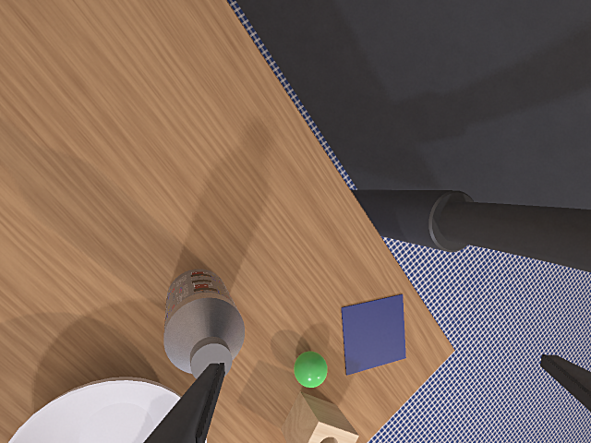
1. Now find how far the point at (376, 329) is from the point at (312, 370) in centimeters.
around 12.1 cm
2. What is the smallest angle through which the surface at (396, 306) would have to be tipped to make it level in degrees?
around 0°
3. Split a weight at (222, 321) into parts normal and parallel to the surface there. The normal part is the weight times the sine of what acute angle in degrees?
around 33°
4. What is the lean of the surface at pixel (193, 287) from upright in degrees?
around 0°
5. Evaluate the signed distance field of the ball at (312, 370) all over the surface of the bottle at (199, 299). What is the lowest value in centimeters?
around 11.3 cm
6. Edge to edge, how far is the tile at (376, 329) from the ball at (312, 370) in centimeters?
around 4.0 cm
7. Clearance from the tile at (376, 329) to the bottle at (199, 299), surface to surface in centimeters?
around 15.7 cm
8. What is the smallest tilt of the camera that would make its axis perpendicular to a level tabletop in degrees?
around 20°
